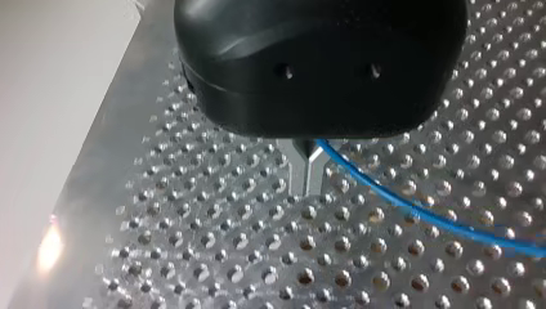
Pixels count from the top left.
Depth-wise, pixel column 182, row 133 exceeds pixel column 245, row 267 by 0.064 m.
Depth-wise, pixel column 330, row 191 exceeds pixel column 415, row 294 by 0.041 m.
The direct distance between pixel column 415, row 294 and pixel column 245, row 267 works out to 0.093 m.
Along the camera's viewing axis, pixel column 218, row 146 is 0.277 m out.
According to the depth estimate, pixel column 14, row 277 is 0.265 m from the camera.
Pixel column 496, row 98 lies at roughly 0.271 m from the camera.
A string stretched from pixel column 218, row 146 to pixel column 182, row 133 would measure 0.032 m.
